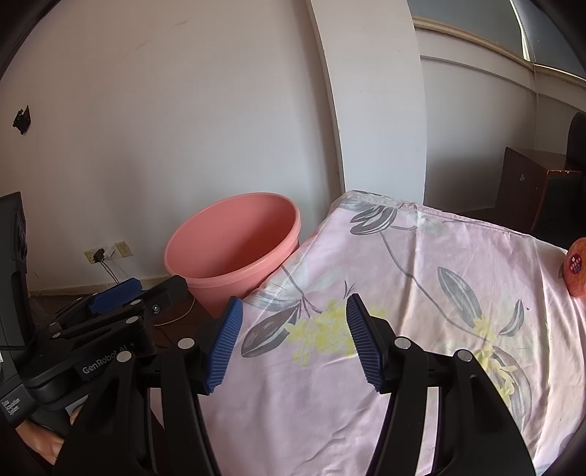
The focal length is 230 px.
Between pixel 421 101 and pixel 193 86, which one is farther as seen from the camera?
pixel 193 86

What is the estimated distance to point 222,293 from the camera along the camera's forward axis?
26.2 centimetres

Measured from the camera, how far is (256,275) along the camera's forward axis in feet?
0.872

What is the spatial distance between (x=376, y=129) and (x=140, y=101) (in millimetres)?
763

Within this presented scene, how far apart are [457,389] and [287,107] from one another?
711 millimetres

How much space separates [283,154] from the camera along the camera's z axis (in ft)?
2.244

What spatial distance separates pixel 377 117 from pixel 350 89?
0.338ft

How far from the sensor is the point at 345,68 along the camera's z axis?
43.4 cm

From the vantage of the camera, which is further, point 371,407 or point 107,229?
point 107,229

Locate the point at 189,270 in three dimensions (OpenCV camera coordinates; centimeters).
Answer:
(-18.4, 5.1, 36.7)

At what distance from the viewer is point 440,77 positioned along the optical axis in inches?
22.36

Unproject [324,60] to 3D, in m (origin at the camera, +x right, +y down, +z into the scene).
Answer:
(0.077, -0.463, 0.435)

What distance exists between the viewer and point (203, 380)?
0.061m

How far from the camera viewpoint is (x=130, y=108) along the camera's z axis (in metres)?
0.529

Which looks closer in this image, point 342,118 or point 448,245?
point 448,245

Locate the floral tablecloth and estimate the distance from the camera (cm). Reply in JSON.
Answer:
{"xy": [403, 311], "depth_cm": 20.7}

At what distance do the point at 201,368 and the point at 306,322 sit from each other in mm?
168

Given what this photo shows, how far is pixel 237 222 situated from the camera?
441 millimetres
